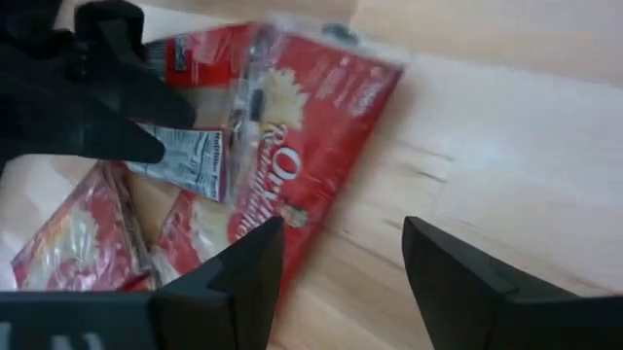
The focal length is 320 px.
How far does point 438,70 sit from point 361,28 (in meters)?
0.051

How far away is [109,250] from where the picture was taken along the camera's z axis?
0.762 feet

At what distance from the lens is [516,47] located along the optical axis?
4.80 inches

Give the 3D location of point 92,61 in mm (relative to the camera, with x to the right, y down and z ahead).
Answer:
(-144, -75, 205)

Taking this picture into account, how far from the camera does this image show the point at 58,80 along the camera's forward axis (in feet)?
0.509

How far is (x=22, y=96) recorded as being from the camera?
0.475 ft

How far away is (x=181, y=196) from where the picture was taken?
0.217 metres

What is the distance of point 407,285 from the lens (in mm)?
130

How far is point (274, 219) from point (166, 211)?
0.158 metres

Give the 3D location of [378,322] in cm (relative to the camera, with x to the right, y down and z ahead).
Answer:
(2.8, 6.3, 13.4)

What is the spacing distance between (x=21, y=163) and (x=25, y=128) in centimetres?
31.6

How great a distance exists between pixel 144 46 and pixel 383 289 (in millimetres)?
252

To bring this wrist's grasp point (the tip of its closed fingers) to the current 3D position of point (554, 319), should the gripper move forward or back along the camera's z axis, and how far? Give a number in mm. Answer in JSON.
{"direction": "back", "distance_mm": 61}

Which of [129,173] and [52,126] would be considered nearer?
[52,126]

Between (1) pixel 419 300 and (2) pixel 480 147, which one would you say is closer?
(1) pixel 419 300

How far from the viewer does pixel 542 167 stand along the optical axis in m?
0.110

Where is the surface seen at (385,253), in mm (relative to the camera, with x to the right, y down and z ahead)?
(32, 34, 138)

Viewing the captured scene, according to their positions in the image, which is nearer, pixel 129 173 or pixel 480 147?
pixel 480 147

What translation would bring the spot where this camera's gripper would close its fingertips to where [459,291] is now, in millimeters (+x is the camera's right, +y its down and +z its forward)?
(23, 8, -37)

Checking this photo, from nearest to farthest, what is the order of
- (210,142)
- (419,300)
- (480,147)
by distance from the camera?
(419,300) → (480,147) → (210,142)

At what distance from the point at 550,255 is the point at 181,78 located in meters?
0.236

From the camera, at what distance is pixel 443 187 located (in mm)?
129

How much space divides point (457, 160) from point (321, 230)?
2.78 inches

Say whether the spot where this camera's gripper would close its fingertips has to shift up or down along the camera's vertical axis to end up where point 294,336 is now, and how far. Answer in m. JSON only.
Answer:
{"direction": "down", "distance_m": 0.062}

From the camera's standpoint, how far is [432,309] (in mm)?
85

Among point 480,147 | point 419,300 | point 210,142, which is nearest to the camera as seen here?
point 419,300

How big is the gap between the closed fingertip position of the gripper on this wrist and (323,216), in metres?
0.048
